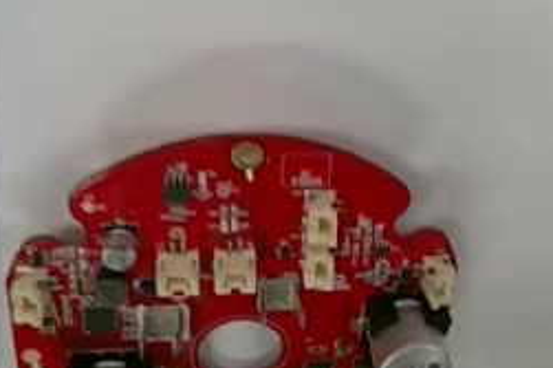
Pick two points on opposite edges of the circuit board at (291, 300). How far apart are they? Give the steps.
Real size ≈ 8.9 cm
Edges: (9, 300), (450, 300)
Size in the image = 450 - 9 = 441 px
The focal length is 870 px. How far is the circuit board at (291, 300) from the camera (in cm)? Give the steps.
Distance = focal length · real size / size in the image = 870 · 8.9 / 441 = 17.6 cm
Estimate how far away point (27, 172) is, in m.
0.171
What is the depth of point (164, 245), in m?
0.169
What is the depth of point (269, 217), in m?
0.172
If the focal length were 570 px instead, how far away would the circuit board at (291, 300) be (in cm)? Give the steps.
Distance = focal length · real size / size in the image = 570 · 8.9 / 441 = 11.5 cm
